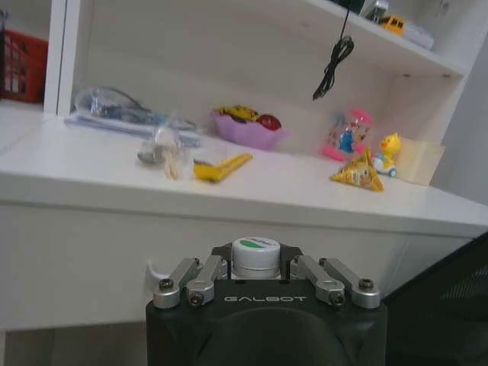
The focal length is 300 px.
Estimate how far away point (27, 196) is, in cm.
23.3
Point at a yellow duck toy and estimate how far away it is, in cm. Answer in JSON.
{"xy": [383, 163], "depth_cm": 87.4}
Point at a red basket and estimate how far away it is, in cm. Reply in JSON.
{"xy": [26, 52], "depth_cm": 51.5}
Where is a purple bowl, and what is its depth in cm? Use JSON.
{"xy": [249, 133], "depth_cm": 70.5}
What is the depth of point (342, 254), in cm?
39.5
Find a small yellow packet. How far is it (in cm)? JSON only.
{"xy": [358, 173], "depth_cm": 55.1}
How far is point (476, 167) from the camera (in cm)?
104.5
